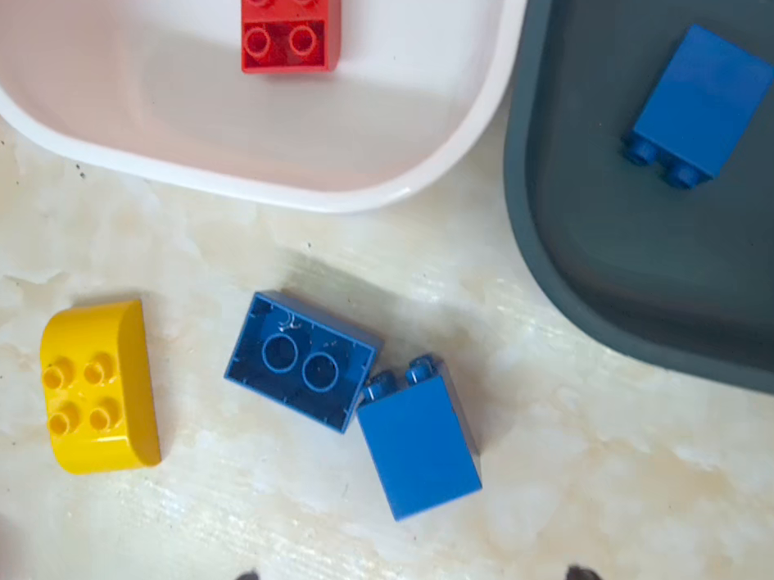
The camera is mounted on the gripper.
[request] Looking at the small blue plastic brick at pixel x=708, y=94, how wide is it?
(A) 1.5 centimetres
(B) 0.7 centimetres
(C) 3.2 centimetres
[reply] C
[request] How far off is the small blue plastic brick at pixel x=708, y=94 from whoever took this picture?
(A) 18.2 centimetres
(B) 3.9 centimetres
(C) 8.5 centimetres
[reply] A
